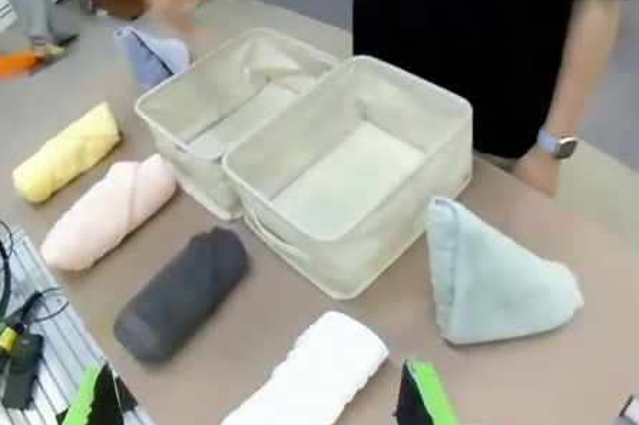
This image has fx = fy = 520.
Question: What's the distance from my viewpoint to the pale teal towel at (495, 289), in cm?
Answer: Roughly 50.9 cm.

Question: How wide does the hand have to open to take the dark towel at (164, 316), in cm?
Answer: It's about 8.6 cm across.

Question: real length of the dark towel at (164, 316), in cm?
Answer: My estimate is 20.6 cm.

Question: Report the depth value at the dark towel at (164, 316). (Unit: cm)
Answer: Roughly 63.5 cm.

